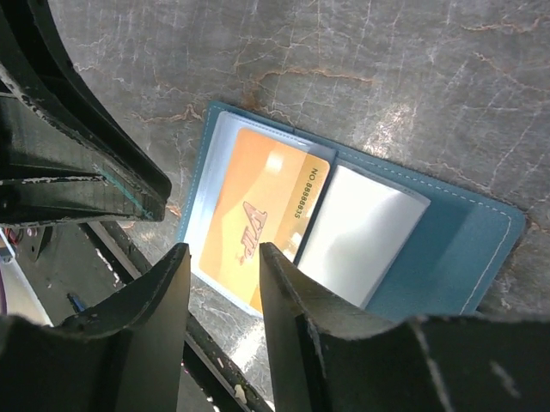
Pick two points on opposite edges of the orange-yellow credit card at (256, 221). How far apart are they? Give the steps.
Actual size ≈ 8.5 cm
Edge pixels: (229, 291), (286, 144)
Size in pixels = √((286 - 229)² + (291 - 144)²) = 158 px
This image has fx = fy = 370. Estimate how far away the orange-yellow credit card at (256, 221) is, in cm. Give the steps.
Distance from the camera = focal length × actual size / size in pixels = 370 × 8.5 / 158 = 19.9 cm
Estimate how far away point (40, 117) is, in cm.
14.8
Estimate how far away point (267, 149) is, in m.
0.18
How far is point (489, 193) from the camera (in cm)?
13.9
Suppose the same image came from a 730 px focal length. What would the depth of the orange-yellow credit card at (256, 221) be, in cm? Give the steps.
Distance from the camera = focal length × actual size / size in pixels = 730 × 8.5 / 158 = 39.3 cm
